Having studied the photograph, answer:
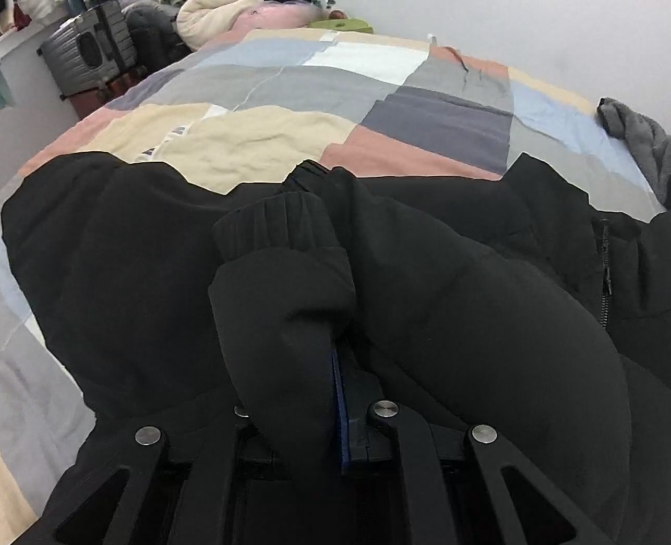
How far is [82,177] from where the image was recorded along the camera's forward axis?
0.207 metres

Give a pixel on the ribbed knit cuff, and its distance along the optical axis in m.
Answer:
[274, 223], 0.114 m

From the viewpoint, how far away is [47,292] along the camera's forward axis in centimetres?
17.1

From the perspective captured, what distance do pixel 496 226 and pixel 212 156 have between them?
300mm

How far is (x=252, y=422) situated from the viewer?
72 mm

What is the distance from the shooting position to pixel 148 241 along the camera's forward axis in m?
0.170

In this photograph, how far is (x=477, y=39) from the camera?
106.6 cm

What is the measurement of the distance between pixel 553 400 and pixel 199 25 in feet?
5.386

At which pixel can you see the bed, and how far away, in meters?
[417,88], 0.416 meters

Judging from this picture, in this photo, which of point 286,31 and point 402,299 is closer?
point 402,299

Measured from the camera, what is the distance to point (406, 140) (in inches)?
13.47

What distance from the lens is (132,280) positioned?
16.2cm

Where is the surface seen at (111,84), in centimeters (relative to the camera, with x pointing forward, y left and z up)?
(103.4, 103.2, 88.5)

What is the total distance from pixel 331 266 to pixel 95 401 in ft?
0.607

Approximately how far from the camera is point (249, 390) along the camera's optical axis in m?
0.076

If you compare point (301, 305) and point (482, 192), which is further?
point (482, 192)

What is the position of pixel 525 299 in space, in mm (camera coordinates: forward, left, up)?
(127, -87, -13)

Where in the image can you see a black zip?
(606, 270)

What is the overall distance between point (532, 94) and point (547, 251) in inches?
16.80

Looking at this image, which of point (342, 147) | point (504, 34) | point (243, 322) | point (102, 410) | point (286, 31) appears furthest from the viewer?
point (504, 34)

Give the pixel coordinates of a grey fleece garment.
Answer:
[652, 145]
